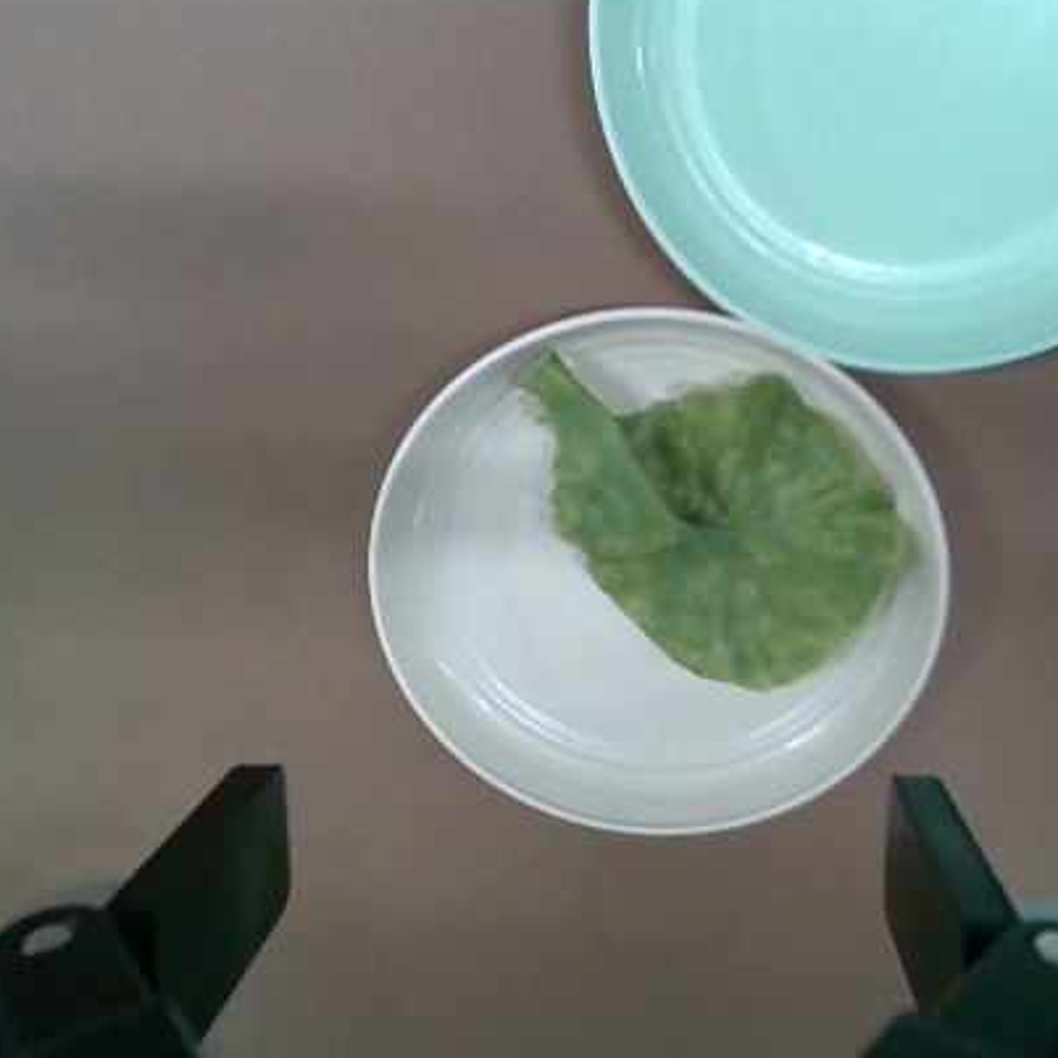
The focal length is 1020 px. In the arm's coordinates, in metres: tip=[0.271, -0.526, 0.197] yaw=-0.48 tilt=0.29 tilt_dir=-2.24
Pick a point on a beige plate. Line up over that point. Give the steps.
Beige plate: at (464, 664)
Going straight down, the gripper lands at: (651, 417)
Gap right in the picture ≈ -0.072 m
Gap up in the picture ≈ -0.096 m
Picture right, in the arm's axes = (cos(yaw), sin(yaw)) = (cos(-0.48), sin(-0.48)) = (0.887, -0.462)
Picture up, in the arm's axes = (-sin(yaw), cos(yaw)) = (0.462, 0.887)
Move = gap right × picture right + gap up × picture up = -0.072 × (0.887, -0.462) + (-0.096) × (0.462, 0.887) = (-0.108, -0.052) m
Target = tip + move = (0.271, -0.526) + (-0.108, -0.052) = (0.163, -0.578) m
Length of the move = √((-0.108)² + (-0.052)²) = 0.120 m
Lined up already (within 0.02 m)? 0.120 ≥ 0.02, so no
